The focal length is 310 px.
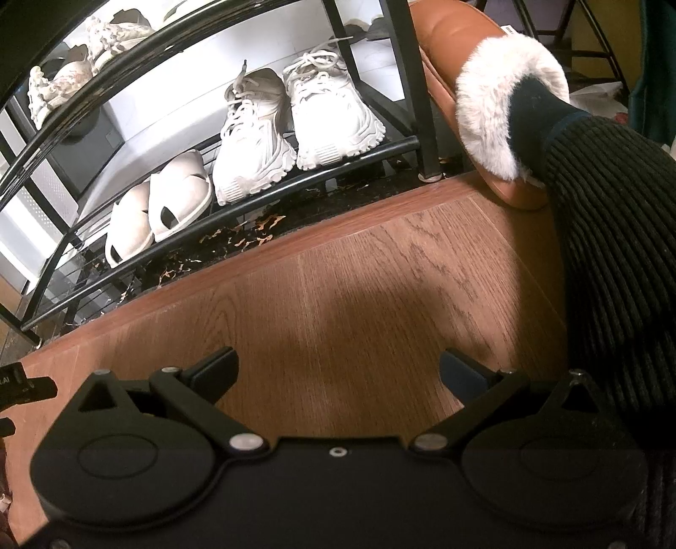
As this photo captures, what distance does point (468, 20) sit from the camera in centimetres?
19.2

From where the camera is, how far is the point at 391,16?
203 mm

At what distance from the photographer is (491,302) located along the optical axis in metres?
0.22

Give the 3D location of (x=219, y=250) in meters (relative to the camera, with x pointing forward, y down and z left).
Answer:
(0.371, -0.032, 0.149)

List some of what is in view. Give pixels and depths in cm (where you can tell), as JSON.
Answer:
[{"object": "rack", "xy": [317, 168], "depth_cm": 30.3}, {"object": "brown fur-lined slipper", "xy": [485, 97], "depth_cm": 19.7}, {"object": "ribbed dark trouser leg", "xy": [612, 253]}]

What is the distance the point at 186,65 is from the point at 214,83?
0.625ft

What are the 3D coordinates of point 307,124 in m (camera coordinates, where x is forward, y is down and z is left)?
(0.296, -0.155, 0.033)

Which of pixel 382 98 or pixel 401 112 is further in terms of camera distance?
pixel 382 98

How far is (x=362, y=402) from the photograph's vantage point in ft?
0.68

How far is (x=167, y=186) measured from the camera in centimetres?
34.3

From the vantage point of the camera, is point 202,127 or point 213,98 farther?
point 213,98

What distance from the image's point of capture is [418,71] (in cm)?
24.2

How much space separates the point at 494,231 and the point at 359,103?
0.20 m

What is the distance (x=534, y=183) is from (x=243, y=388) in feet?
1.01

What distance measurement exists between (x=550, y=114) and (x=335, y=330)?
239mm

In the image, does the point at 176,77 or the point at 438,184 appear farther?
the point at 176,77

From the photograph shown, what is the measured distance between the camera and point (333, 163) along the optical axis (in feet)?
0.97

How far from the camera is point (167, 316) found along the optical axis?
323 millimetres
